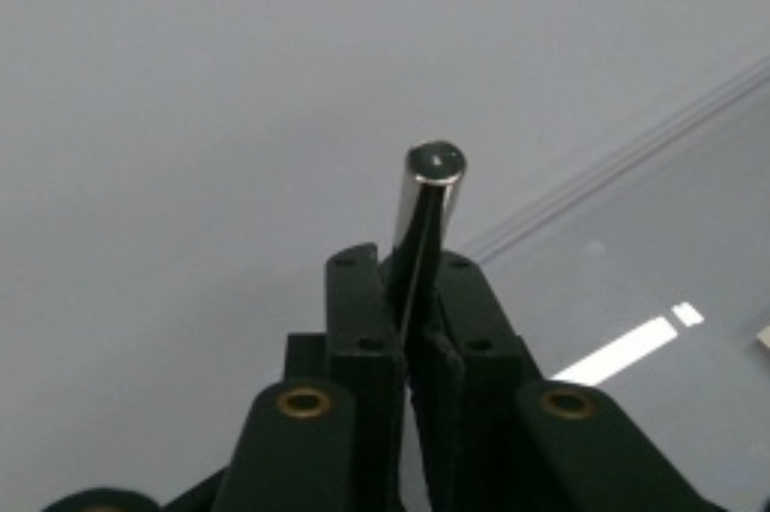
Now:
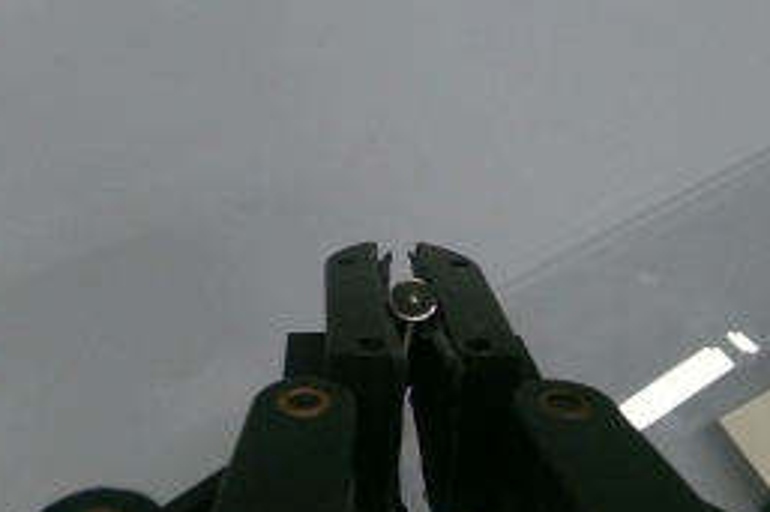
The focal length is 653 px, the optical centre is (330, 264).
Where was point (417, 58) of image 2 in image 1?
[154, 111]
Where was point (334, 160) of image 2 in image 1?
[32, 216]
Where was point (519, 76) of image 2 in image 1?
[265, 120]
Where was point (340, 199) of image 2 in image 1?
[27, 256]
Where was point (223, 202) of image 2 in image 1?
out of view
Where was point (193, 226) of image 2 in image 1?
out of view
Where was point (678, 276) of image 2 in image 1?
hidden
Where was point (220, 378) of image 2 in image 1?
out of view
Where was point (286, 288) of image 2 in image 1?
out of view
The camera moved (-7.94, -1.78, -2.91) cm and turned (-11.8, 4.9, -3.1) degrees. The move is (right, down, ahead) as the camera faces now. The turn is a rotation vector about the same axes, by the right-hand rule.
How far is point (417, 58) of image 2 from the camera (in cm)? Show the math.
Same point in image 1: (154, 111)
Lens distortion: small
Corrected for the turn = (154, 111) rotated by (11.8, -4.9, 3.1) degrees = (90, -59)
Parallax in x = 90 - 417 = -327 px
Pixels from centre = 90 - 330 = -240 px
Depth = (focal length * move right - pixels from centre * move ahead) / parallax = (653 * (-7.94) - (-240) * (-2.91)) / (-327) = (-5184.82 - 698.4) / (-327) = -5883.22 / (-327) = 18.0 cm
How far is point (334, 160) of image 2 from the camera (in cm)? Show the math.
Same point in image 1: (32, 216)
Lens distortion: small
Corrected for the turn = (32, 216) rotated by (11.8, -4.9, 3.1) degrees = (-46, 52)
Parallax in x = -46 - 334 = -380 px
Pixels from centre = -46 - 330 = -376 px
Depth = (focal length * move right - pixels from centre * move ahead) / parallax = (653 * (-7.94) - (-376) * (-2.91)) / (-380) = (-5184.82 - 1094.16) / (-380) = -6278.98 / (-380) = 16.5 cm
